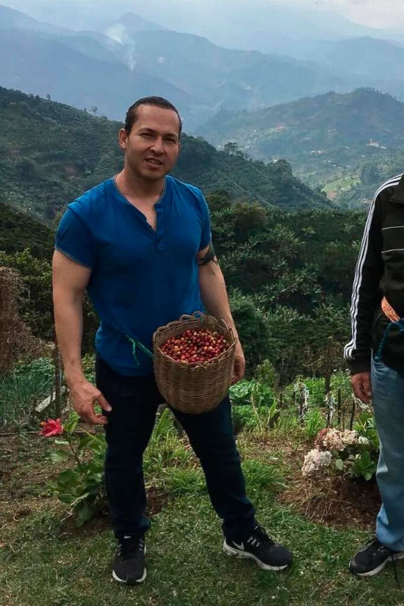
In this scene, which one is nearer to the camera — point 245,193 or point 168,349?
point 168,349

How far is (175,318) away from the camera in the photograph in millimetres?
1862

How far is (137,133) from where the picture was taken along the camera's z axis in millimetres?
1718

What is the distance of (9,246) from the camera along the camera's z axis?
19234 millimetres

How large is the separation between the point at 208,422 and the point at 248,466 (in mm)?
923

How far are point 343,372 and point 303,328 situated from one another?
14276mm

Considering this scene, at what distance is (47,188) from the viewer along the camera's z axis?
54.0m

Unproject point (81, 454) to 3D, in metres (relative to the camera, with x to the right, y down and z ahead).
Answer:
(-0.75, 0.94, 3.23)

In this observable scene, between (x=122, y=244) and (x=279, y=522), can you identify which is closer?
(x=122, y=244)

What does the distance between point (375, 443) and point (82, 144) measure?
66.6 metres

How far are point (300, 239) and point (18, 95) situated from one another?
47818 millimetres

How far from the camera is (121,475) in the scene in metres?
2.00

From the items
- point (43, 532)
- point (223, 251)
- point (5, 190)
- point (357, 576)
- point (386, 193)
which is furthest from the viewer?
point (5, 190)

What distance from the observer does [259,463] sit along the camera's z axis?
2.75 meters

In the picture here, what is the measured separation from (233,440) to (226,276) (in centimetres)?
2823

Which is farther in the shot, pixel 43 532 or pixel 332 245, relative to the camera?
pixel 332 245

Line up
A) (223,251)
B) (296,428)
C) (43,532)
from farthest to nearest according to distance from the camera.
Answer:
(223,251) > (296,428) > (43,532)

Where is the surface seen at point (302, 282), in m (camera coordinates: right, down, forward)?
(5.83, -1.18, 30.19)

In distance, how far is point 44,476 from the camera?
3.02 m

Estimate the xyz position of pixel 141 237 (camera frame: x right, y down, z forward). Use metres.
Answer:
(-0.20, -0.22, 1.72)

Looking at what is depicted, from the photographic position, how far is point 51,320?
42.3 feet

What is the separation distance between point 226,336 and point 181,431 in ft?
5.67

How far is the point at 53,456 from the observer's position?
2432 millimetres
